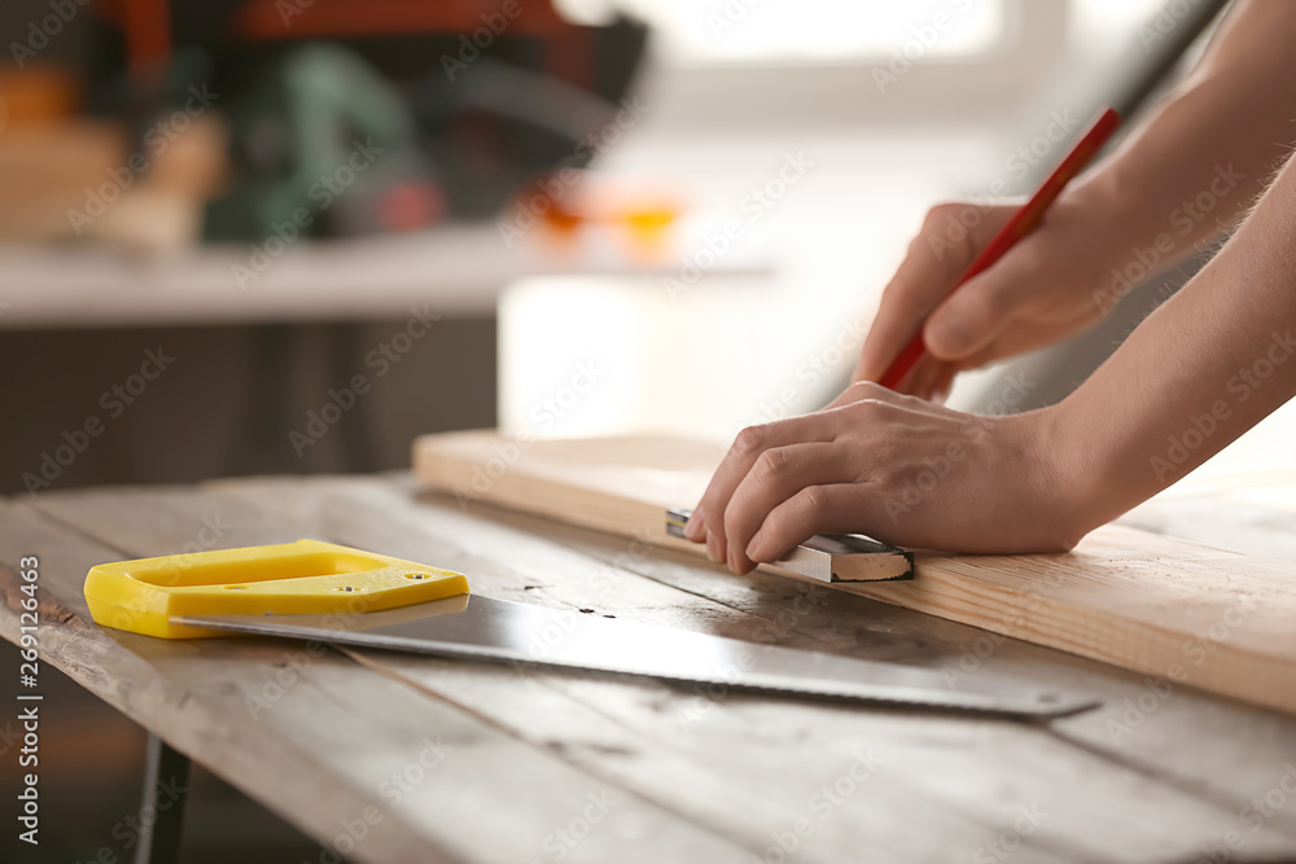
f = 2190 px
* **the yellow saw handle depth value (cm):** 88
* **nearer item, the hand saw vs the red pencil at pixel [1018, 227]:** hand saw
